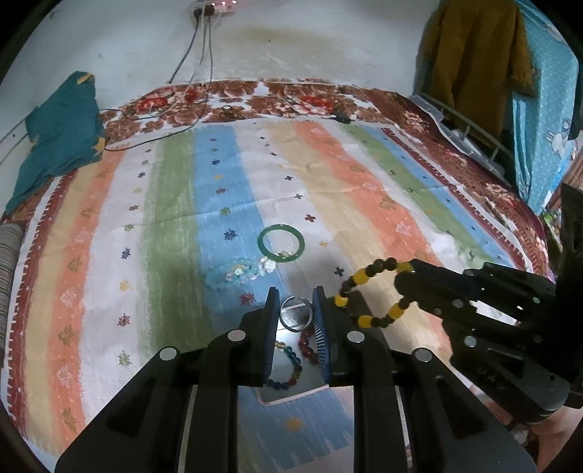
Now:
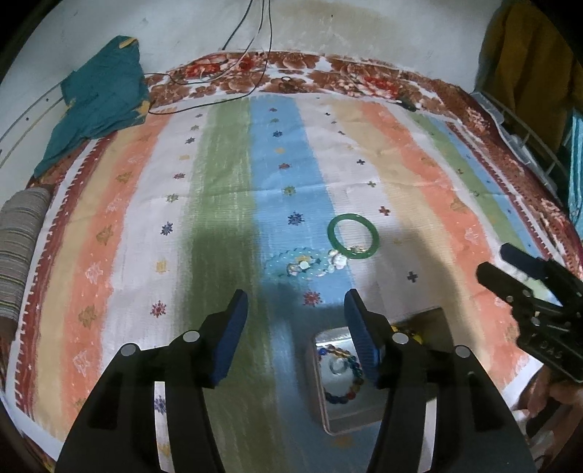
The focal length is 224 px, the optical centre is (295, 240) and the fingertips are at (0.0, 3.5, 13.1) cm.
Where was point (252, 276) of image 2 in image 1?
[196, 286]
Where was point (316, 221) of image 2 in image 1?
[248, 234]
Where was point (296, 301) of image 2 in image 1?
[234, 302]
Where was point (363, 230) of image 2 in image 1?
[290, 237]
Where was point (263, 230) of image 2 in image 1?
[204, 247]
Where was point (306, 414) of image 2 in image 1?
[254, 400]
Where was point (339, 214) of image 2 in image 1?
[268, 226]
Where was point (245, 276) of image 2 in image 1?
[190, 287]
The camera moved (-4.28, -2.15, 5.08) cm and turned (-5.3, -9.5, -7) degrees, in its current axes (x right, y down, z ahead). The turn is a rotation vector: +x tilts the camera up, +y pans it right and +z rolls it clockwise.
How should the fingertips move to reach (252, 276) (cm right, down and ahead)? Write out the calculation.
Same point in image 1: (196, 286)
Lens distortion: too large to triangulate
Estimated depth ~ 26.1 cm
Right of the camera ~ -5.2 cm
Down from the camera ~ 4.4 cm
From the fingertips = (right, down, depth) - fingertips = (-5.2, 4.4, 26.1) - (0.0, 3.5, 13.1) = (-5.2, 0.9, 13.0) cm
Would the fingertips close on that exact spot? no
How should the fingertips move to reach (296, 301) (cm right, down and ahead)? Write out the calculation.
Same point in image 1: (234, 302)
Lens distortion: too large to triangulate
Estimated depth ~ 25.1 cm
Right of the camera ~ 0.2 cm
Down from the camera ~ 7.1 cm
From the fingertips = (right, down, depth) - fingertips = (0.2, 7.1, 25.1) - (0.0, 3.5, 13.1) = (0.2, 3.6, 12.0) cm
Would the fingertips close on that exact spot? no
